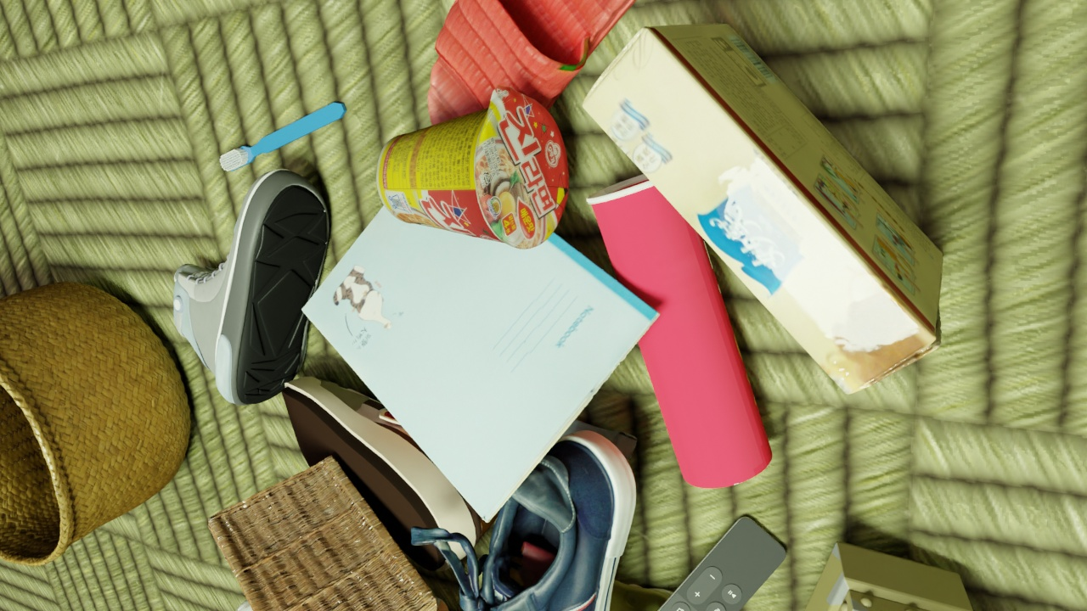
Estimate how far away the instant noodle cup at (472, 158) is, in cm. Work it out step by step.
Opposite edges: (378, 167), (569, 167)
Real size across the view: about 13.5 cm
Size in pixels = 569 - 378 = 191 px
Focal length: about 780 px
Distance from the camera = focal length * real size / size in pixels = 780 * 13.5 / 191 = 55.1 cm
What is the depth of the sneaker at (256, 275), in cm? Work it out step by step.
Opposite edges: (264, 175), (262, 401)
Real size across the view: about 22.1 cm
Size in pixels = sqrt((264 - 262)^2 + (401 - 175)^2) = 226 px
Distance from the camera = focal length * real size / size in pixels = 780 * 22.1 / 226 = 76.3 cm
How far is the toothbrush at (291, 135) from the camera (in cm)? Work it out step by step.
Opposite edges: (221, 166), (344, 105)
Real size across the view: about 12.6 cm
Size in pixels = sqrt((344 - 221)^2 + (166 - 105)^2) = 137 px
Distance from the camera = focal length * real size / size in pixels = 780 * 12.6 / 137 = 71.7 cm
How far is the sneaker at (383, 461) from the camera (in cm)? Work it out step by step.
Opposite edges: (297, 377), (477, 540)
Real size across the view: about 22.8 cm
Size in pixels = sqrt((477 - 297)^2 + (540 - 377)^2) = 243 px
Distance from the camera = focal length * real size / size in pixels = 780 * 22.8 / 243 = 73.2 cm
